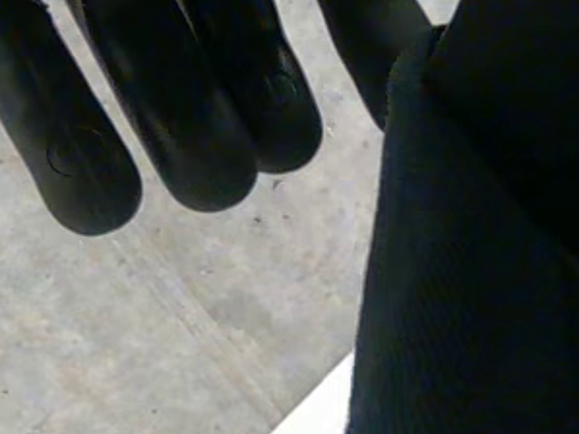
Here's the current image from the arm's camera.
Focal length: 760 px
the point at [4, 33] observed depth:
126 mm
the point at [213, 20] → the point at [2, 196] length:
513 mm
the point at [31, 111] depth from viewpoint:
125 mm
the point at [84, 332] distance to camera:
625 mm
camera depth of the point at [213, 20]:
144 mm
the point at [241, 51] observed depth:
143 mm
